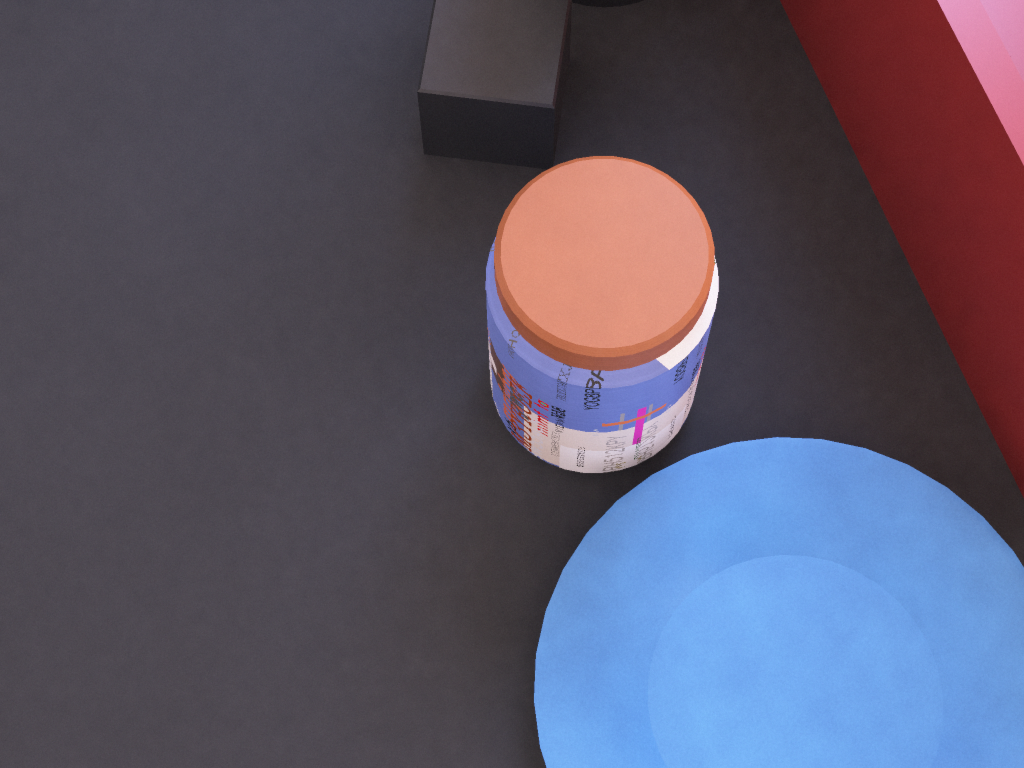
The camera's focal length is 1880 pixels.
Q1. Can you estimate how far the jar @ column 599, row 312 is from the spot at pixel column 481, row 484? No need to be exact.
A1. 5 inches.

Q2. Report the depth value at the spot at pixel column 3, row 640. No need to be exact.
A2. 24 inches.

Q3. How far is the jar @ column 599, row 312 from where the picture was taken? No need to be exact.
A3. 21 inches.

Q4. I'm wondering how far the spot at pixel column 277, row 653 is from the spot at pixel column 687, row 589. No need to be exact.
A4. 5 inches.

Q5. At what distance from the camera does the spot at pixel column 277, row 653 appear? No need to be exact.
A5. 24 inches.

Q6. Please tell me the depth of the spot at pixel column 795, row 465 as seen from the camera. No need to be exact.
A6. 24 inches.

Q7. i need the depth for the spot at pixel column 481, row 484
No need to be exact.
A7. 25 inches.

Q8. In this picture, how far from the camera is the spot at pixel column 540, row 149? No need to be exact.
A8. 26 inches.

